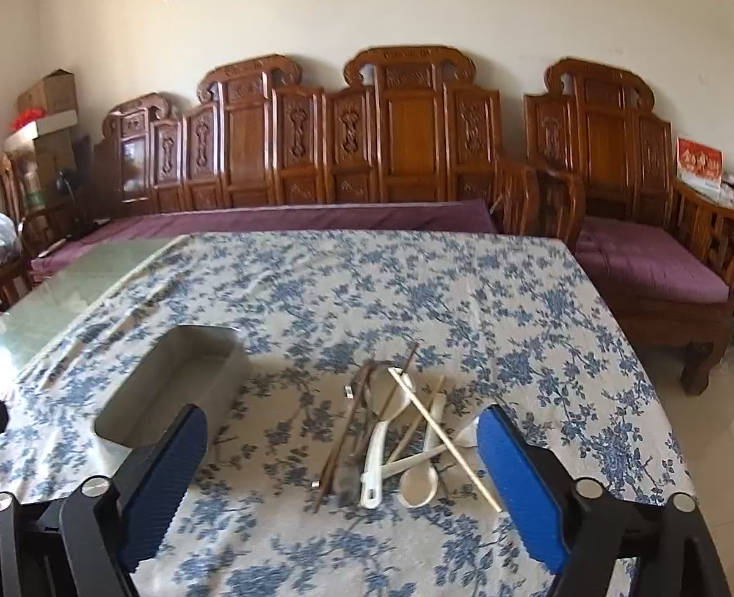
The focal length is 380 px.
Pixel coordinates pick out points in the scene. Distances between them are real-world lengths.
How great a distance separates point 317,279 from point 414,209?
0.754m

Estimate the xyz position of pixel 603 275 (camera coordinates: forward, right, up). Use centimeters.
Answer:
(85.3, 62.5, 6.5)

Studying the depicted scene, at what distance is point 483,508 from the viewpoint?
286 mm

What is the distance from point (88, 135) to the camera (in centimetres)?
164.7

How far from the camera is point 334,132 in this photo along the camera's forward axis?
141.1 centimetres

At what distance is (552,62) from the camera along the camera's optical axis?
1158 millimetres

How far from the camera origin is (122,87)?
1487mm

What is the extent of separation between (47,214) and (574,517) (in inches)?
86.56

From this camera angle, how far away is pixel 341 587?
22.8 centimetres

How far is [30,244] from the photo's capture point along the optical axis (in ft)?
4.249

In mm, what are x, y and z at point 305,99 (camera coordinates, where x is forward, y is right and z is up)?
(1388, -244, 823)

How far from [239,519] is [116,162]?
2076mm

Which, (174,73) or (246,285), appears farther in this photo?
(174,73)

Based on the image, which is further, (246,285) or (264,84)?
(264,84)

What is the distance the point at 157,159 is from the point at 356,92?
1043mm

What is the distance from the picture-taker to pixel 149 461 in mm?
78

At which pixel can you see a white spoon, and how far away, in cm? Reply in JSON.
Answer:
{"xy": [374, 467], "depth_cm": 30.2}
